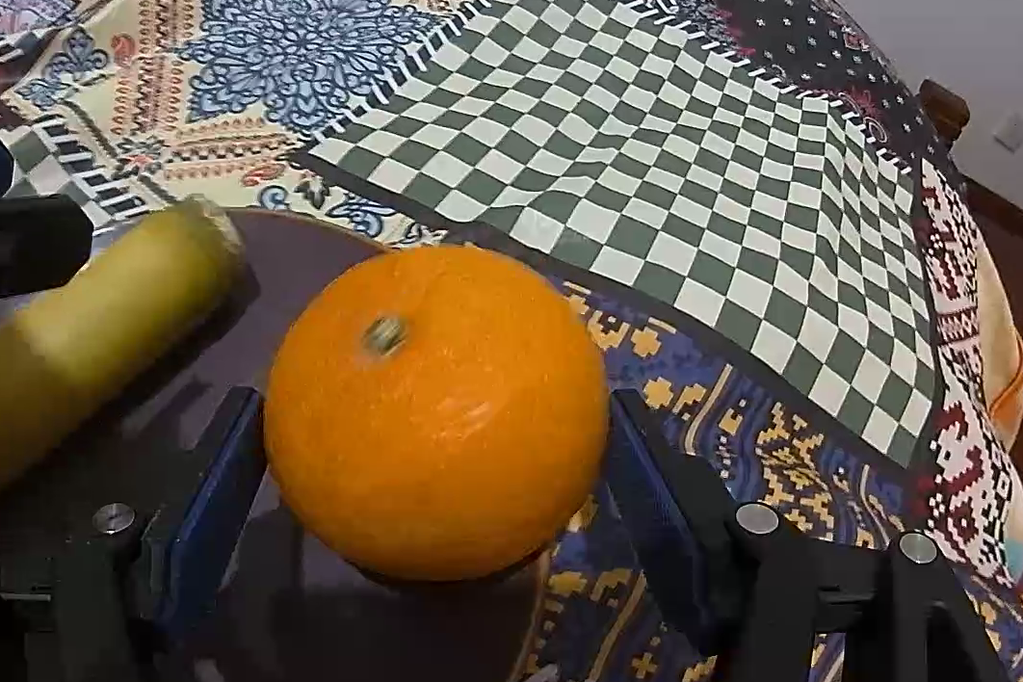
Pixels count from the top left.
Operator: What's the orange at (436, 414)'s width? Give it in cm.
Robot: 6.1 cm
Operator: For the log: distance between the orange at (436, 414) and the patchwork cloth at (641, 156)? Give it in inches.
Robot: 7.1 in
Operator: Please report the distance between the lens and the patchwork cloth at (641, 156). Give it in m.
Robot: 0.231 m
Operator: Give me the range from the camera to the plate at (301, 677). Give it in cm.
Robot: 10.1 cm
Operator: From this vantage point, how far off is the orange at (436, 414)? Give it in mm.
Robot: 87 mm
